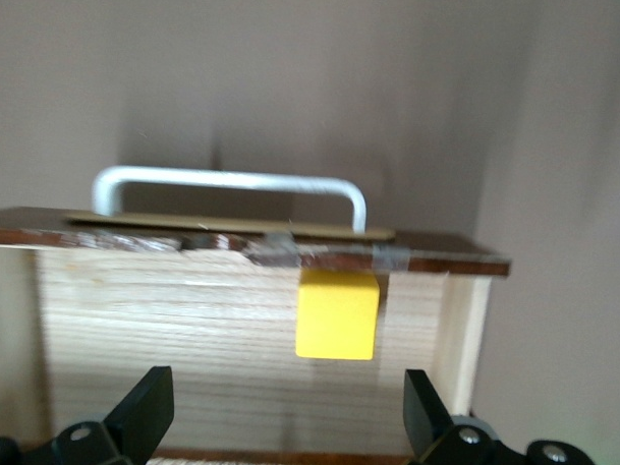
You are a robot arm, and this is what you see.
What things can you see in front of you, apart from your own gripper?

Wooden shelf unit, metal handle, yellow square, tape, wall

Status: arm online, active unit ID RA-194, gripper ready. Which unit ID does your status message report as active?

RA-194

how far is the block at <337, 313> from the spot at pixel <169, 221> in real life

The estimated distance from the block at <337, 313> to the spot at pixel <169, 221> is 13.0 centimeters.

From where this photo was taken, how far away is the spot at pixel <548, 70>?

As far as I can tell, the spot at pixel <548, 70> is 37.0 centimeters from the camera.

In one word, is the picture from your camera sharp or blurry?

Blurry

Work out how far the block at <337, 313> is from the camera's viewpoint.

The range from the camera to the block at <337, 313> is 28.0 centimeters.

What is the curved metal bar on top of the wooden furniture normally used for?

Gripping, as a handle

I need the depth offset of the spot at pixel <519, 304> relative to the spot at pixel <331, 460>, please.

Behind the spot at pixel <331, 460>, at a greater camera distance, sits the spot at pixel <519, 304>, by 9.5 centimeters.

